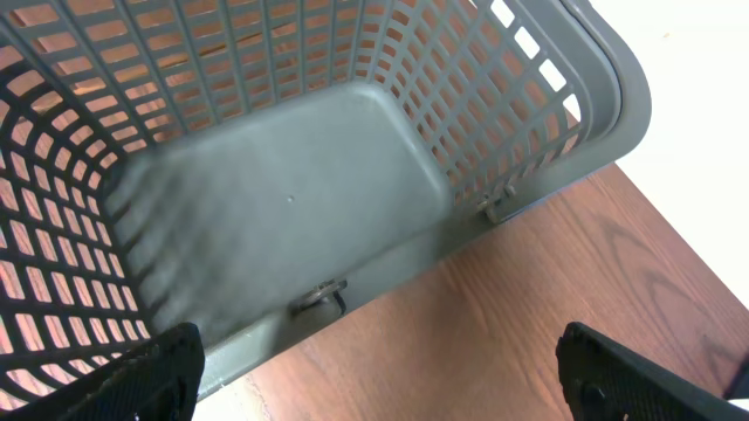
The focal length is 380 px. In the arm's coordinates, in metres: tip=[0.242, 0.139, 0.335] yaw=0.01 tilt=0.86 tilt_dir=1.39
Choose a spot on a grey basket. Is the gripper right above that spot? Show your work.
Grey basket: at (266, 147)
Spot straight below the gripper: (305, 360)
Error right in the image ≈ -0.069 m
Error up in the image ≈ 0.246 m
Image right, in the arm's axes = (cos(yaw), sin(yaw)) = (cos(0.01), sin(0.01)) = (1.000, 0.010)
Image up, in the arm's axes = (-sin(yaw), cos(yaw)) = (-0.010, 1.000)
Move = error right × image right + error up × image up = -0.069 × (1.000, 0.010) + 0.246 × (-0.010, 1.000) = (-0.071, 0.245) m
Goal = tip + move = (0.242, 0.139) + (-0.071, 0.245) = (0.171, 0.384) m
Distance to move = √((-0.071)² + 0.245²) = 0.255 m
Lined up (within 0.02 m)? 0.255 ≥ 0.02, so no
